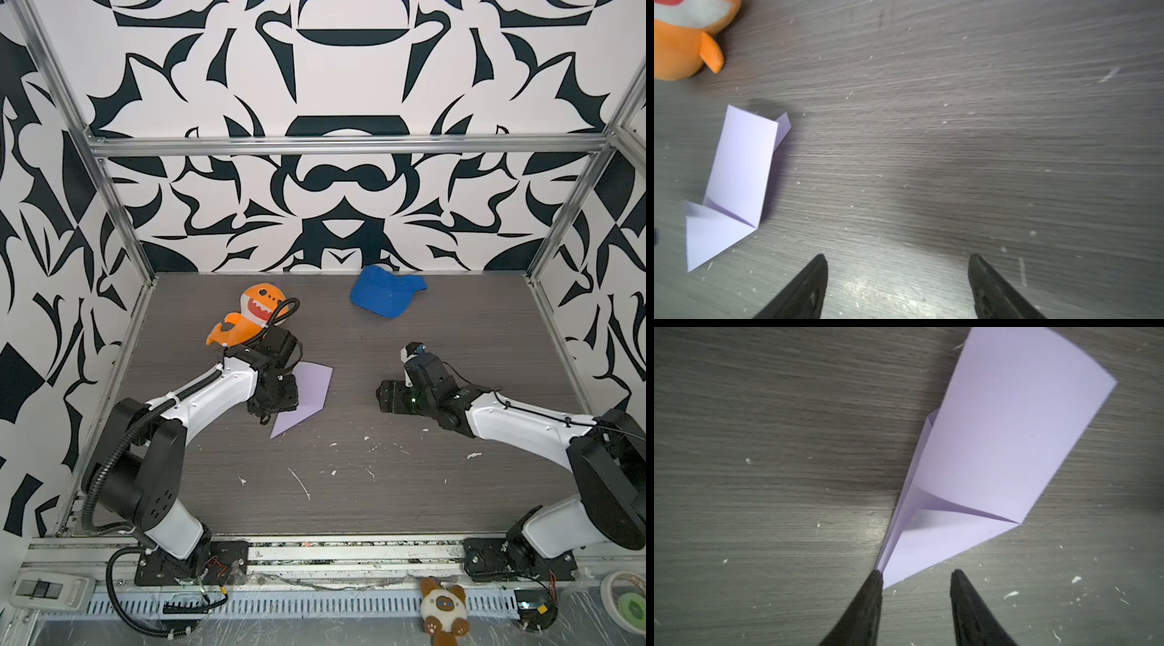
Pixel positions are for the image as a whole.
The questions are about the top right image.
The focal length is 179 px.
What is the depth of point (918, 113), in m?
0.16
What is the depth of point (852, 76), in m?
0.18
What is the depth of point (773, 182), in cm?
19.9
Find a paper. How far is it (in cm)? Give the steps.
Pixel: (737, 171)
Endpoints: (705, 261), (753, 114)
Apparent size = sqrt((753 - 705)^2 + (261 - 114)^2) = 155 px
Actual size: about 18.2 cm
Depth = focal length * actual size / apparent size = 179 * 18.2 / 155 = 21.0 cm
